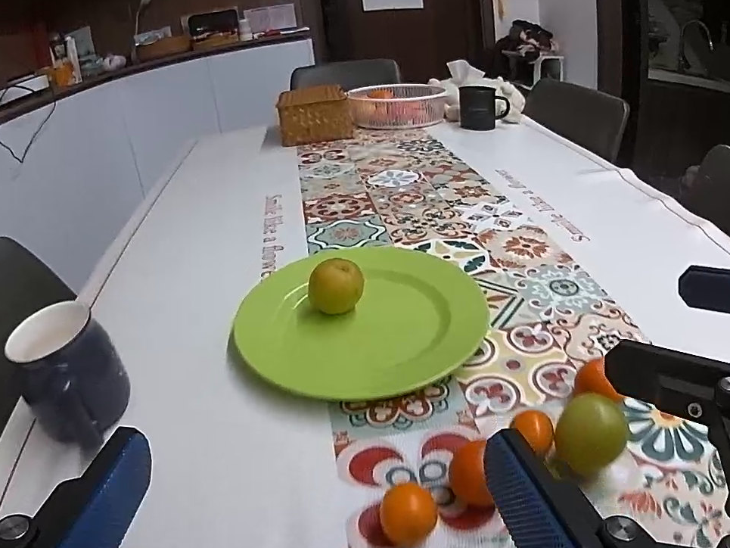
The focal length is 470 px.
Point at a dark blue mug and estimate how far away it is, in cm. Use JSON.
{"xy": [69, 376], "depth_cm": 29.6}
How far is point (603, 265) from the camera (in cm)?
44.2
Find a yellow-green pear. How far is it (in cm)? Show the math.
Location: (336, 285)
Edge pixels: (336, 258), (336, 316)
Span in pixels = 316 - 258 = 58 px
Actual span: about 5.0 cm
Distance from the camera = focal length * actual span / span in pixels = 470 * 5.0 / 58 = 40.5 cm
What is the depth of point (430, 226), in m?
0.56
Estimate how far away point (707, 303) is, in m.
0.15
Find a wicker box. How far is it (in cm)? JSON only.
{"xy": [315, 116], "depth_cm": 94.6}
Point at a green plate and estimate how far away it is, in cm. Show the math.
Location: (383, 353)
Edge pixels: (231, 328), (489, 320)
Span in pixels = sqrt((489 - 231)^2 + (328 - 320)^2) = 258 px
Actual span: about 21.7 cm
Distance from the camera = focal length * actual span / span in pixels = 470 * 21.7 / 258 = 39.5 cm
